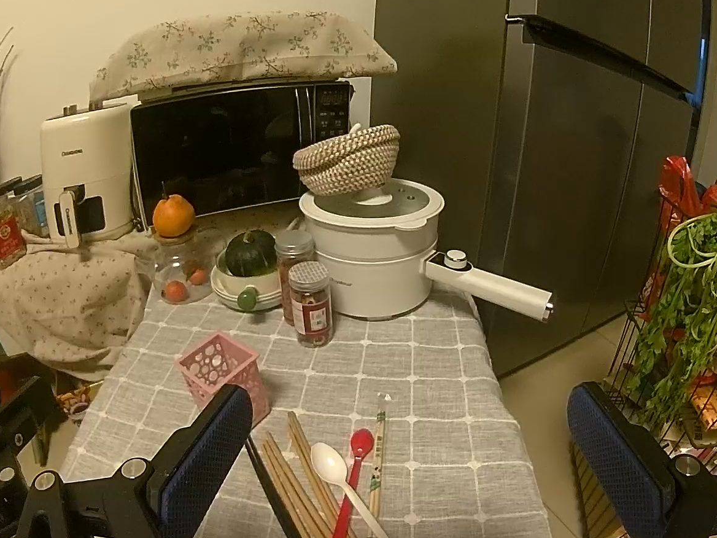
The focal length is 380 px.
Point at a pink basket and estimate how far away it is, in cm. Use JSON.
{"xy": [220, 360], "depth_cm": 41.8}
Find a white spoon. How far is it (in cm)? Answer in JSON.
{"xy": [329, 463], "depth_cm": 36.5}
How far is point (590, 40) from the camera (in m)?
0.551
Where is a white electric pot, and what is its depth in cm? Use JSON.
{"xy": [373, 238], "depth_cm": 52.4}
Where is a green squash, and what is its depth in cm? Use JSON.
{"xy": [250, 252], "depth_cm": 59.3}
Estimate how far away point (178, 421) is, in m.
0.394
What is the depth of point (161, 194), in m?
0.591
